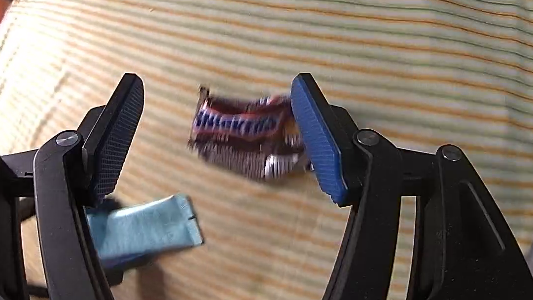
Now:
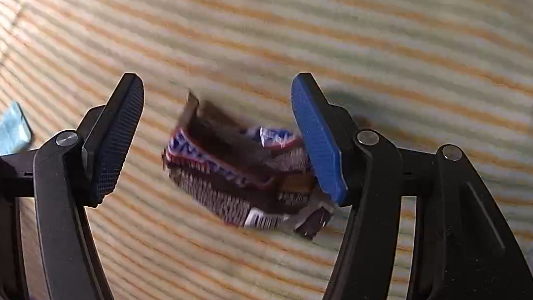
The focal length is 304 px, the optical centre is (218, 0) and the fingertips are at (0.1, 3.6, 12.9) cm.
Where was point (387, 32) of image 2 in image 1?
[371, 88]
